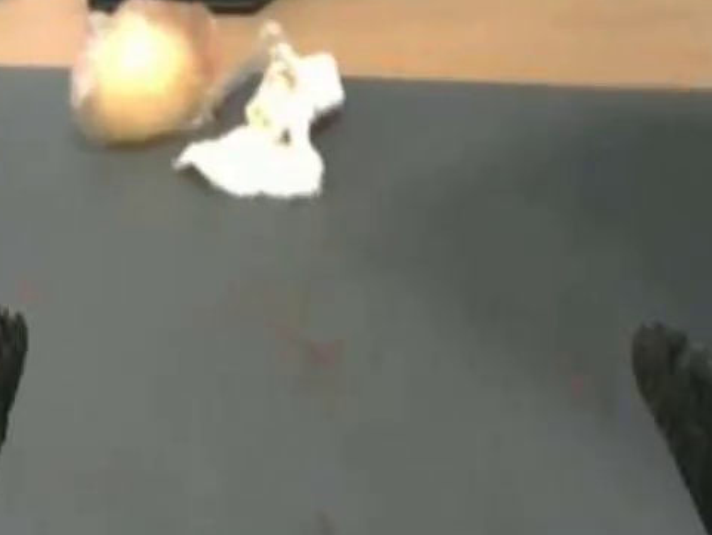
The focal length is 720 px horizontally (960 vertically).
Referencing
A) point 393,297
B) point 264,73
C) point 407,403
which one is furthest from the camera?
point 264,73

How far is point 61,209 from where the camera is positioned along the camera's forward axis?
0.398 meters

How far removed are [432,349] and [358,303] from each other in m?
0.041

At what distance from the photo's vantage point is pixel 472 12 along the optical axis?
651 mm

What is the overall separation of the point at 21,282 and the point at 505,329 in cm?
23.0

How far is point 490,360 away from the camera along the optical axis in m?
0.278

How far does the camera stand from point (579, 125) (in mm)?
443

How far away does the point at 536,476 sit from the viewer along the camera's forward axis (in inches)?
9.17

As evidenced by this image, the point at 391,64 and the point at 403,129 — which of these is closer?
the point at 403,129

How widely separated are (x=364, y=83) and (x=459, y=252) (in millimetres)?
215

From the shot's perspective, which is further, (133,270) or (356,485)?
(133,270)

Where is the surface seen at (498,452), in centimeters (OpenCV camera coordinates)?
(4.6, 4.6, 24.1)

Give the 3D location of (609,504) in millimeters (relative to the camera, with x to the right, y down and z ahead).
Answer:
(75, 54, 223)

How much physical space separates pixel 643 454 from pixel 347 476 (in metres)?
0.094

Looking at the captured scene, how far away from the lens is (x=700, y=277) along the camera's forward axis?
314 mm

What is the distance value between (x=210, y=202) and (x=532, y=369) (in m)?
0.195

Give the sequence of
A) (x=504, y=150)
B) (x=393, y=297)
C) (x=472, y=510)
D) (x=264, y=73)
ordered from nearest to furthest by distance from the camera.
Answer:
(x=472, y=510) → (x=393, y=297) → (x=504, y=150) → (x=264, y=73)

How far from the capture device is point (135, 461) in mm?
242

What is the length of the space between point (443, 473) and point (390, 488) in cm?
1.8

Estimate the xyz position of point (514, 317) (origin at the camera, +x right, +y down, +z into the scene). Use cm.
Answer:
(6.2, 1.6, 29.8)

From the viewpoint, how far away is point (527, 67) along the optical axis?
53.2 cm

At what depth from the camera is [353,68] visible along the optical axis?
0.558 metres
